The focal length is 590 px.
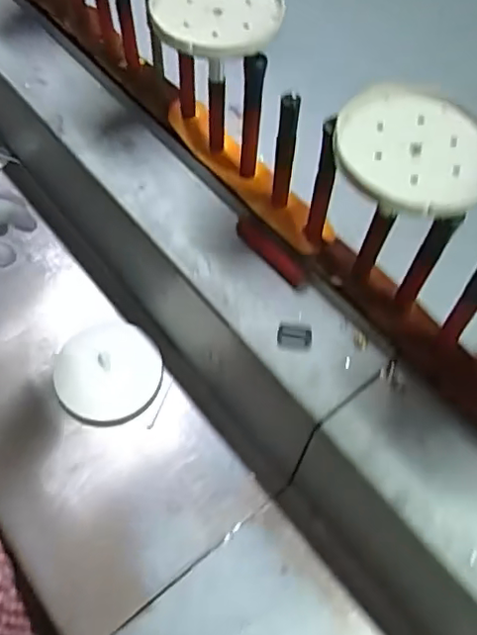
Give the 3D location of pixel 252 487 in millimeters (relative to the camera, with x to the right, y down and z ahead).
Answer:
(16, 186, 657)

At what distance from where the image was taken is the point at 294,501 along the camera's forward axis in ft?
2.11

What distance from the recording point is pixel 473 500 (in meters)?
0.47

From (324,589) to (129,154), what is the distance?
1.643 feet

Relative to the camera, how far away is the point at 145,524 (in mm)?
633

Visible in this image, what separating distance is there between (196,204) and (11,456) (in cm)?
35.6

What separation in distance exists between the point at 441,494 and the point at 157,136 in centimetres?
46.2

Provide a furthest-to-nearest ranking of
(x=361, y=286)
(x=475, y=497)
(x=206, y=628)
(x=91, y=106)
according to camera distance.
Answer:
(x=91, y=106) > (x=206, y=628) > (x=361, y=286) > (x=475, y=497)

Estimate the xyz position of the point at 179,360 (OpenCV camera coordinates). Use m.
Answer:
(-0.072, 0.052, 0.716)

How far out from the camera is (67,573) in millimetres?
608

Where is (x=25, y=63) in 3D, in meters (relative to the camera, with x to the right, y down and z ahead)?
(-0.265, -0.316, 0.710)

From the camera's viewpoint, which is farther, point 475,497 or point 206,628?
point 206,628

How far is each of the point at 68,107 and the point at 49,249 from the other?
201 millimetres

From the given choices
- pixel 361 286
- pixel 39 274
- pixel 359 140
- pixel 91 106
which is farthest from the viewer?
pixel 39 274

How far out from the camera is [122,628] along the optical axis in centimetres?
58.3

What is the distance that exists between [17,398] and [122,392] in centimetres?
13.6

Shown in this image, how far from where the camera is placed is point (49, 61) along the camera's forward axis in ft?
2.34

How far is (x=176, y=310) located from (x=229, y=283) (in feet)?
0.58

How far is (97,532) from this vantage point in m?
0.63

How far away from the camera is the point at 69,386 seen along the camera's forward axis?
686 millimetres

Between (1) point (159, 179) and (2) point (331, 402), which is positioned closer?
(2) point (331, 402)

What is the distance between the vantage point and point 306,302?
55.7 cm
